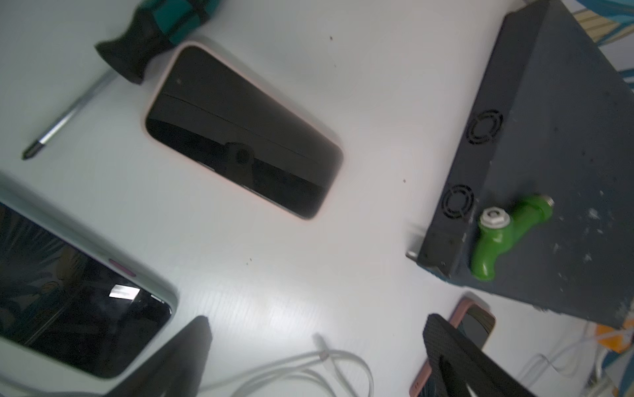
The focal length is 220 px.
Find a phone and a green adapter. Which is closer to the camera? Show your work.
Phone: pixel (212, 116), depth ≈ 16.7 cm
Green adapter: pixel (503, 229), depth ≈ 20.5 cm
Compare the depths: 16.7 < 20.5
Closer to the camera: phone
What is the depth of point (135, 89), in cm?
15.7
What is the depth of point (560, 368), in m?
0.413
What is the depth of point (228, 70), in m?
0.166
